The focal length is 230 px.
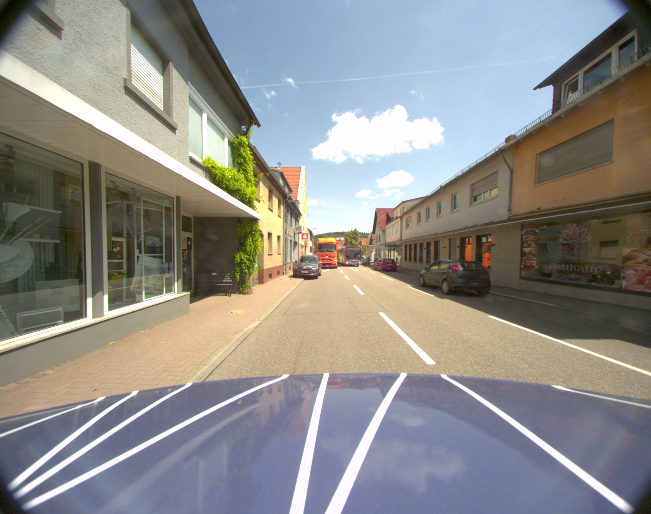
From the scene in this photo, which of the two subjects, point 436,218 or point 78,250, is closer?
point 78,250

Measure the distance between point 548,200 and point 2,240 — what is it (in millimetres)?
14466

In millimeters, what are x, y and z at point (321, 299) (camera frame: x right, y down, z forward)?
(-207, 1573, 9040)

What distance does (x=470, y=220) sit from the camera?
560 inches

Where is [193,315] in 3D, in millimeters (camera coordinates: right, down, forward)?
(-3678, 1526, 6283)

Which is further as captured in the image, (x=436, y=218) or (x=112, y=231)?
(x=436, y=218)

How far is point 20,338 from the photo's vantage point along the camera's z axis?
2.87 meters

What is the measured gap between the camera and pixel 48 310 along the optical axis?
3.22 meters

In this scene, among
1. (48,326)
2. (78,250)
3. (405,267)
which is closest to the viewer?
(48,326)

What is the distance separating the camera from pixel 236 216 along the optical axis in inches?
300

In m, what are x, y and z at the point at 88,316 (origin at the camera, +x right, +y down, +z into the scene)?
(-3.62, 0.86, 3.47)

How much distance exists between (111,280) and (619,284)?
13034mm

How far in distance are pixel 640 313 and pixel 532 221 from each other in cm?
372

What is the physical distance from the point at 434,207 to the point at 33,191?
21727 millimetres

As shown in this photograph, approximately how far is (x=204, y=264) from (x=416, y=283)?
12.2 meters

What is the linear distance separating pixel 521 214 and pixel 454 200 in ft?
22.4

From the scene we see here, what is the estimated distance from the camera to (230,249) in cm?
885

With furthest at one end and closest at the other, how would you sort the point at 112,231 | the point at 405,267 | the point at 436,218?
the point at 405,267 → the point at 436,218 → the point at 112,231

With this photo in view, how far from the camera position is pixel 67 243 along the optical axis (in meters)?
3.65

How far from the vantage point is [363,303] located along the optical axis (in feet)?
26.6

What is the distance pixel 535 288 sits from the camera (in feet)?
31.0

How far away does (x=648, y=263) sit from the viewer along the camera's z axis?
615 cm

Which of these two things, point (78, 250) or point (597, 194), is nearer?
point (78, 250)
